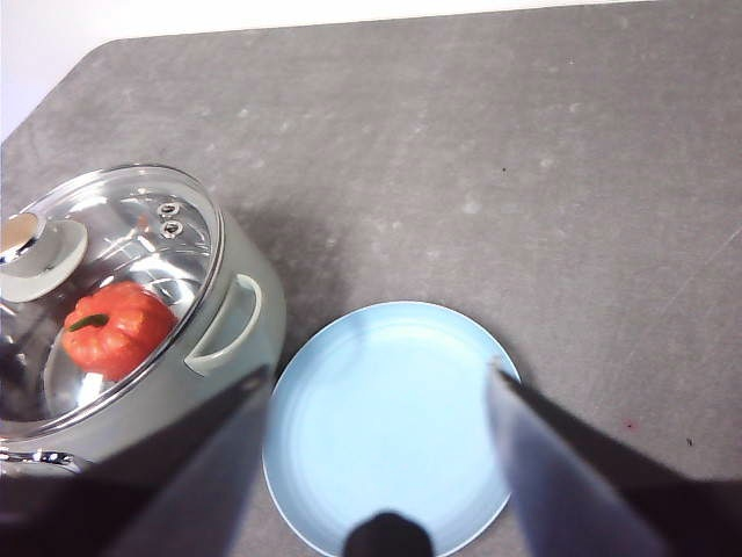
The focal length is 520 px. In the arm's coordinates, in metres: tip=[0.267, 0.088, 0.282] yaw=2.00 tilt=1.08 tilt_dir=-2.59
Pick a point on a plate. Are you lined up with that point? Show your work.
Plate: pixel (388, 393)
Spot straight below the gripper: below the image
Offset right in the image ≈ -0.046 m
Offset up in the image ≈ 0.130 m
Image right, in the arm's axes = (cos(yaw), sin(yaw)) = (cos(2.00), sin(2.00)) = (-0.416, 0.909)
Image up, in the arm's axes = (-sin(yaw), cos(yaw)) = (-0.909, -0.416)
Move = offset right × image right + offset up × image up = -0.046 × (-0.416, 0.909) + 0.130 × (-0.909, -0.416) = (-0.099, -0.096) m
New position = tip + move = (0.267, 0.088) + (-0.099, -0.096) = (0.168, -0.008) m
Length of the move = √((-0.099)² + (-0.096)²) = 0.138 m
Lined up (within 0.02 m)? 0.138 ≥ 0.02, so no
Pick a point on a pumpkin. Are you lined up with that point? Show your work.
Pumpkin: pixel (115, 330)
Spot straight below the gripper: below the image
Offset right in the image ≈ -0.237 m
Offset up in the image ≈ 0.155 m
Image right, in the arm's axes = (cos(yaw), sin(yaw)) = (cos(2.00), sin(2.00)) = (-0.416, 0.909)
Image up, in the arm's axes = (-sin(yaw), cos(yaw)) = (-0.909, -0.416)
Move = offset right × image right + offset up × image up = -0.237 × (-0.416, 0.909) + 0.155 × (-0.909, -0.416) = (-0.042, -0.280) m
New position = tip + move = (0.267, 0.088) + (-0.042, -0.280) = (0.225, -0.192) m
Length of the move = √((-0.042)² + (-0.280)²) = 0.283 m
Lined up (within 0.02 m)? 0.283 ≥ 0.02, so no
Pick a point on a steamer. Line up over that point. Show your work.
Steamer: pixel (239, 324)
Spot straight below the gripper: below the image
Offset right in the image ≈ -0.136 m
Offset up in the image ≈ 0.145 m
Image right, in the arm's axes = (cos(yaw), sin(yaw)) = (cos(2.00), sin(2.00)) = (-0.416, 0.909)
Image up, in the arm's axes = (-sin(yaw), cos(yaw)) = (-0.909, -0.416)
Move = offset right × image right + offset up × image up = -0.136 × (-0.416, 0.909) + 0.145 × (-0.909, -0.416) = (-0.075, -0.184) m
New position = tip + move = (0.267, 0.088) + (-0.075, -0.184) = (0.192, -0.096) m
Length of the move = √((-0.075)² + (-0.184)²) = 0.199 m
Lined up before the move (within 0.02 m)? 0.199 ≥ 0.02, so no
